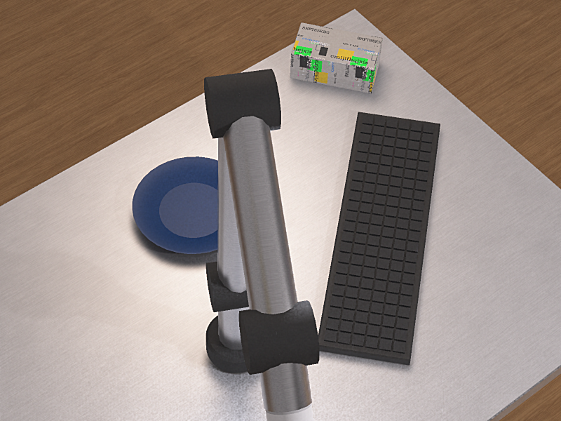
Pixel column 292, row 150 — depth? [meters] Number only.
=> 2.01
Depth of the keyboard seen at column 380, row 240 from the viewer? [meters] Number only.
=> 1.90
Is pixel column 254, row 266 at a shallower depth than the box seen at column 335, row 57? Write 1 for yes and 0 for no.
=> 1
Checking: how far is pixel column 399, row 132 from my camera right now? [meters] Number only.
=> 2.02
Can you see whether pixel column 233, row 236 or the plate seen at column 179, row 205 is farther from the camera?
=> plate seen at column 179, row 205
